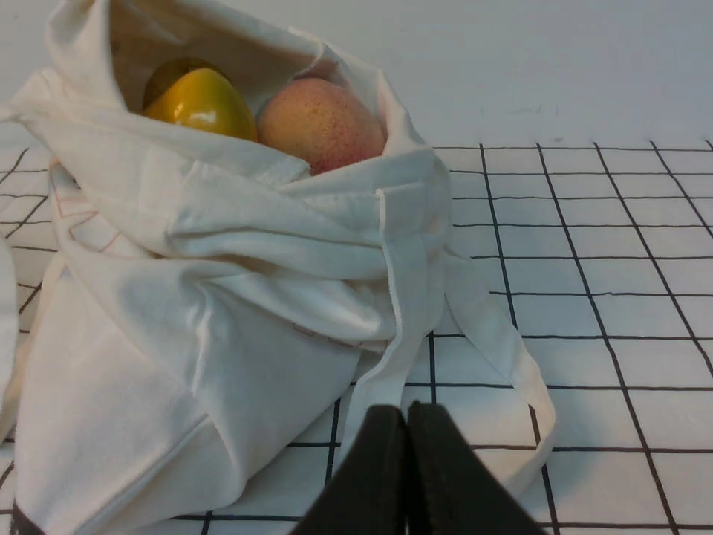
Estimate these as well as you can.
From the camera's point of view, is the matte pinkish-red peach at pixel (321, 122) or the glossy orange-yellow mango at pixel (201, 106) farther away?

matte pinkish-red peach

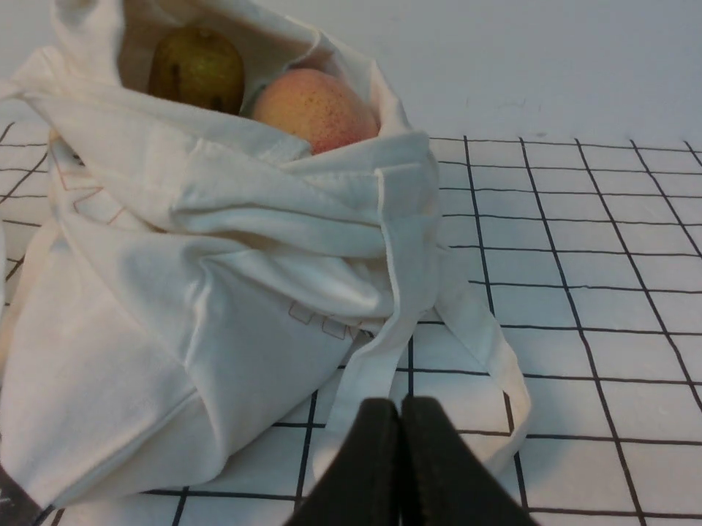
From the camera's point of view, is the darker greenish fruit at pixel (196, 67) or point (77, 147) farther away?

darker greenish fruit at pixel (196, 67)

